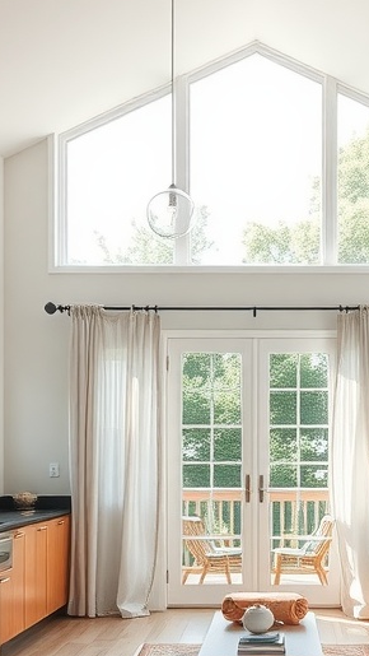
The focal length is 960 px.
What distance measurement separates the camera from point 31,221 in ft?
26.8

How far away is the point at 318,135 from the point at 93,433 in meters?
3.07

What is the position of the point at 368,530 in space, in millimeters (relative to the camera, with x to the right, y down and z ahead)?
(1426, 1564, 7244)

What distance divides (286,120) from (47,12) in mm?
2462

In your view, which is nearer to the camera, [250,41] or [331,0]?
[331,0]

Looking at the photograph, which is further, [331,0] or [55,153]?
[55,153]

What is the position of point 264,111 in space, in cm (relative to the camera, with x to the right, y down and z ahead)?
(67, -178, 821)

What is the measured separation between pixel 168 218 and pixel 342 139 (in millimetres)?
3545

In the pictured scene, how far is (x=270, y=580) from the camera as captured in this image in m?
7.55

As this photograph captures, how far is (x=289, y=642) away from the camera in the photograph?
4.43 m

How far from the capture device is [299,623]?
485 cm

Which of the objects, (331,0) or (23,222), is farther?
(23,222)

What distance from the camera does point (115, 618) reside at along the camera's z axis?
7.36 metres

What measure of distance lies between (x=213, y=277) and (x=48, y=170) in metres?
1.63

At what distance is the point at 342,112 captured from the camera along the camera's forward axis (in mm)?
8130

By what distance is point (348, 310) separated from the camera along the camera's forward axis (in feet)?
25.2

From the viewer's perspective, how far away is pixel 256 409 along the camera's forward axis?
7.77 meters

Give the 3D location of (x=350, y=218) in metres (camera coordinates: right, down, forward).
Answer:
(1.36, -0.89, 7.95)

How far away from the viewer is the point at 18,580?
6173 mm

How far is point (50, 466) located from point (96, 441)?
0.55 metres

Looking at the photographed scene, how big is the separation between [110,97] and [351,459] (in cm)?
348
